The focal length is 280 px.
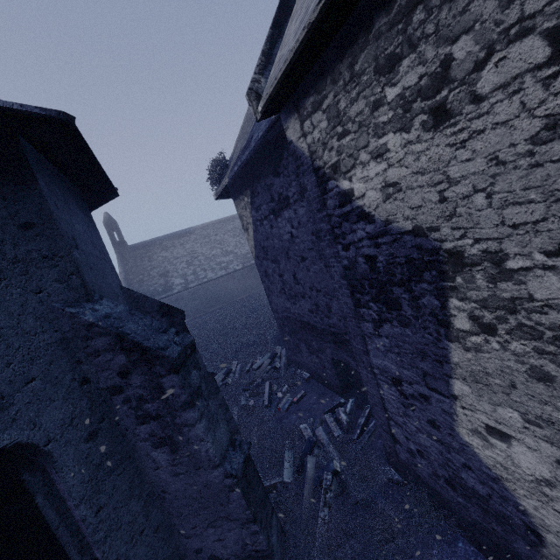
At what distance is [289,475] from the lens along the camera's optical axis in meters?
5.69

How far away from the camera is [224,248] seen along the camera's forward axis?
104 feet

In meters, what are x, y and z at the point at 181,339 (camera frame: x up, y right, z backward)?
(-0.84, -1.41, -4.00)

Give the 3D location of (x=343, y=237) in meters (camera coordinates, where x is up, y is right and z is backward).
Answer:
(0.62, 0.93, -4.11)

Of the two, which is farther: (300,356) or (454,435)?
(300,356)

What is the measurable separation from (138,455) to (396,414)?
3915 mm

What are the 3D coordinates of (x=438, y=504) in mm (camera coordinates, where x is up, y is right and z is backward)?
(-3494, 2473, -4359)

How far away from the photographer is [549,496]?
2713 mm

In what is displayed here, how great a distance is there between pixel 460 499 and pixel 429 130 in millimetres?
4767

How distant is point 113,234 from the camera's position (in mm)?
30594

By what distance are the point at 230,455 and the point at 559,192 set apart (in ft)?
15.2

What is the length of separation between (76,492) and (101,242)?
4.55m

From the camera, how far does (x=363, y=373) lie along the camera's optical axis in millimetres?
5047

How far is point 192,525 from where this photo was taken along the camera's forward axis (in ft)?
13.2

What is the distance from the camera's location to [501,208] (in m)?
2.18

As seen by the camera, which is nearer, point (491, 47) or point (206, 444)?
point (491, 47)

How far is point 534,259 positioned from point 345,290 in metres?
2.64

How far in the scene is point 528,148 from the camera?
191 centimetres

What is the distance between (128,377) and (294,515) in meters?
3.91

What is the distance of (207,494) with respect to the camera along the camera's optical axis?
393cm

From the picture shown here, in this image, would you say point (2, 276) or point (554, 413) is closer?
point (554, 413)

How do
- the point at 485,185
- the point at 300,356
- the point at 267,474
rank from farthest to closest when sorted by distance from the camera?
1. the point at 300,356
2. the point at 267,474
3. the point at 485,185

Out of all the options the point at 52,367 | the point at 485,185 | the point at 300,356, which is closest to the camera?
the point at 485,185
